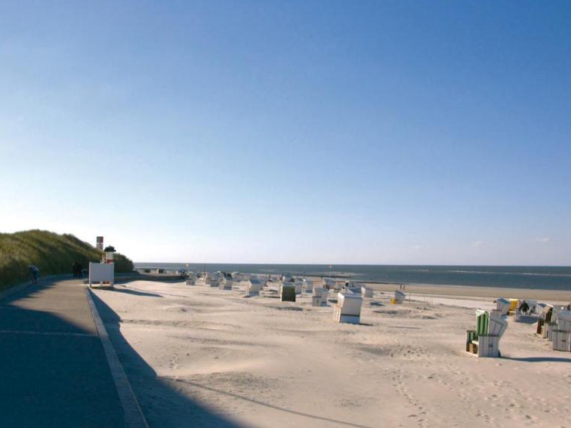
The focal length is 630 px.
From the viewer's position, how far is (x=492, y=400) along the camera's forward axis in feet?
30.5

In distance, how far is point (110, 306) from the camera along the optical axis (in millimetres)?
20149

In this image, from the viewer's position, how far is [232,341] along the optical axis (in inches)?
529

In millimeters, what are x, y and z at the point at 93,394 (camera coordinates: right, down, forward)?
(-2005, 1885, 6374)

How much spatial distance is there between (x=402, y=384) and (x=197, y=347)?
13.8ft

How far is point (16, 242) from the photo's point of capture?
36878mm

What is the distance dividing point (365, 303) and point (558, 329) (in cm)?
1476

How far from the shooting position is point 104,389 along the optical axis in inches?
263

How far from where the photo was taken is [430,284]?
6786 centimetres

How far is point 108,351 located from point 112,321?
23.3 ft

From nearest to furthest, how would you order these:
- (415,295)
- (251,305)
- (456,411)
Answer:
(456,411)
(251,305)
(415,295)

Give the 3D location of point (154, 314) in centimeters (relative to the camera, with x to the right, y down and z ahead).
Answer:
(-394, 303, 1856)

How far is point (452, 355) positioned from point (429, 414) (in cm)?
545

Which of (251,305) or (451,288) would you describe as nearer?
(251,305)

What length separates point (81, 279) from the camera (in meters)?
35.7

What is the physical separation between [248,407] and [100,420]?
2.68 m

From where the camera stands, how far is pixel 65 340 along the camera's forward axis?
10.3 metres

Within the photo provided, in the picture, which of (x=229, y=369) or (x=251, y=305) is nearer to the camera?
(x=229, y=369)

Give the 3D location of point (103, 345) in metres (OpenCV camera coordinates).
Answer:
(-2.95, 2.13, 9.93)

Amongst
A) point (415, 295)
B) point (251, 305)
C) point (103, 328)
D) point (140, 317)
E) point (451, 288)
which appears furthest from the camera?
point (451, 288)

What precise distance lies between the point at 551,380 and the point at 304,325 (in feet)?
26.0

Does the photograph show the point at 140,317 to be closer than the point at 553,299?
Yes

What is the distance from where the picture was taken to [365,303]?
2988cm
